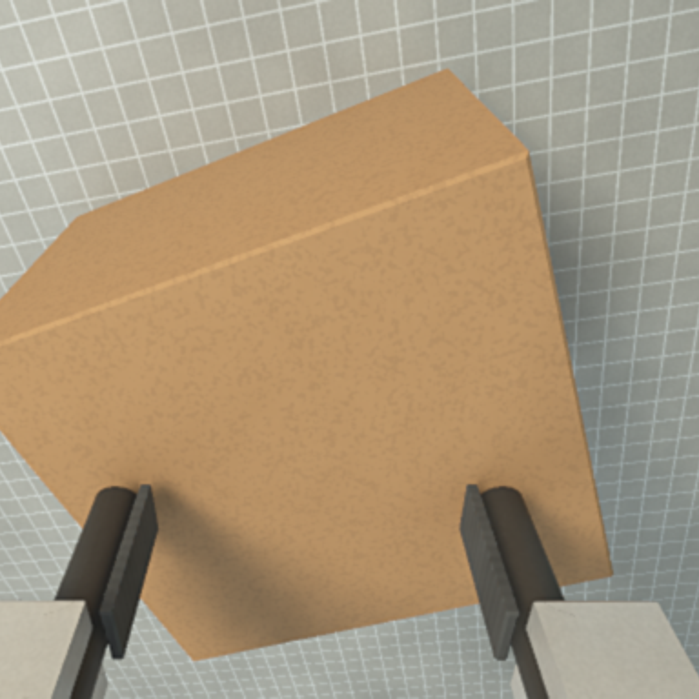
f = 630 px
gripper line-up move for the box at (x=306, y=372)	Left 0.001 m, up 0.035 m.
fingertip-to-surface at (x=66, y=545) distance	0.182 m.
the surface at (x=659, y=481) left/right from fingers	Right 0.139 m.
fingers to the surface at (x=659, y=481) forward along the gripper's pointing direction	0.082 m.
